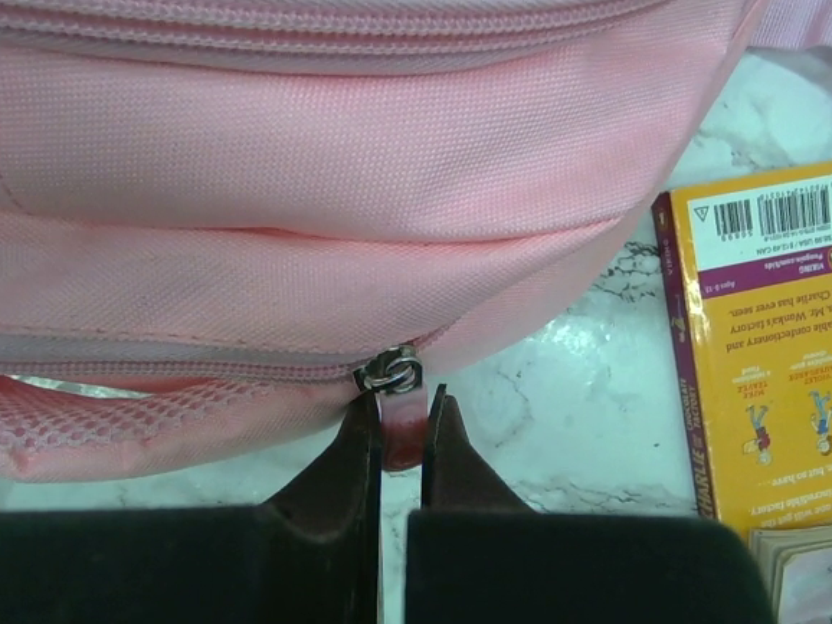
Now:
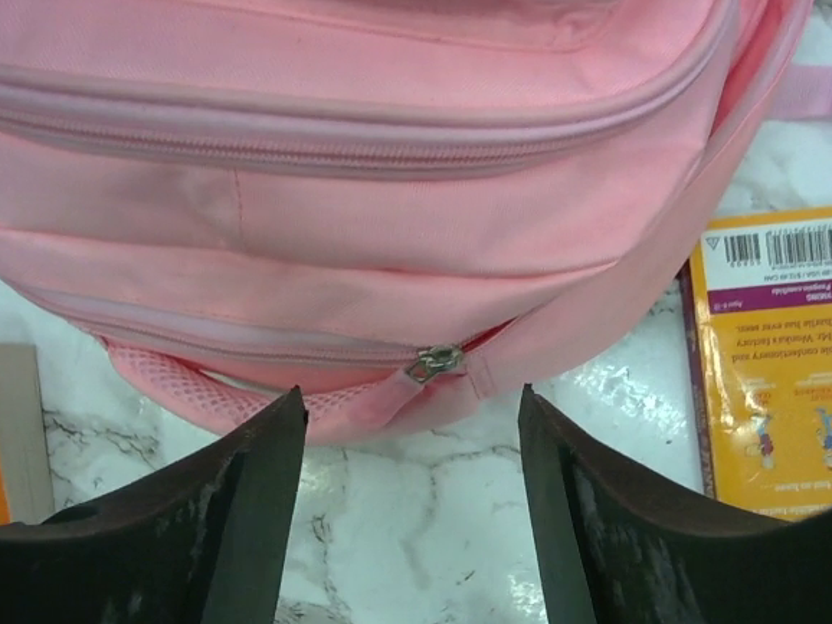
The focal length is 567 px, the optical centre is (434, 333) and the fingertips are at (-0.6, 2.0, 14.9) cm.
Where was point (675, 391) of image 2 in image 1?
[660, 387]
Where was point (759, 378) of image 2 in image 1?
[754, 367]
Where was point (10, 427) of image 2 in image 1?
out of view
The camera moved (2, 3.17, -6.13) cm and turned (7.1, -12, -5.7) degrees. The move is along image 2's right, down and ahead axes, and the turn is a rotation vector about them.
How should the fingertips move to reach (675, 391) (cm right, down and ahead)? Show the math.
Same point in image 1: (660, 387)
Lens distortion: small
With the camera's turn undone = (660, 387) rotated by (-7.1, 12, 5.7) degrees = (809, 502)
Disparity in x = 809 − 675 = 134 px
Pixels from centre = 809 − 434 = 375 px
Depth = (focal length × move right − pixels from centre × move ahead) / disparity = (567 × 2 − 375 × (-6.13)) / 134 = (1134 − (-2298.75)) / 134 = 3432.75 / 134 = 25.6 cm
Right of the camera = (x − centre x) × depth / focal length = (675 − 434) × 25.6 / 567 = 10.9 cm
Down from the camera = (y − centre y) × depth / focal length = (391 − 333) × 25.6 / 567 = 2.6 cm
From the fingertips = (right, down, depth) − fingertips = (10.9, 2.6, 25.6) − (-0.6, 2.0, 14.9) = (11.5, 0.6, 10.7) cm
If I closed now, would that point be between the fingertips? no
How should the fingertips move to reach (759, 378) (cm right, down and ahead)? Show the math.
Same point in image 1: (754, 367)
Lens distortion: small
With the camera's turn undone = (754, 367) rotated by (-7.1, 12, 5.7) degrees = (934, 495)
Disparity in x = 934 − 759 = 175 px
Pixels from centre = 934 − 434 = 500 px
Depth = (focal length × move right − pixels from centre × move ahead) / disparity = (567 × 2 − 500 × (-6.13)) / 175 = (1134 − (-3065)) / 175 = 4199 / 175 = 24.0 cm
Right of the camera ≈ 14.0 cm
Down from the camera ≈ 1.9 cm
From the fingertips = (right, down, depth) − fingertips = (14.0, 1.9, 24.0) − (-0.6, 2.0, 14.9) = (14.6, -0.1, 9.1) cm
If I closed now, would that point be between the fingertips? no
